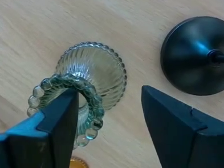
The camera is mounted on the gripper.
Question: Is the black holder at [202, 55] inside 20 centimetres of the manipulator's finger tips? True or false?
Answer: True.

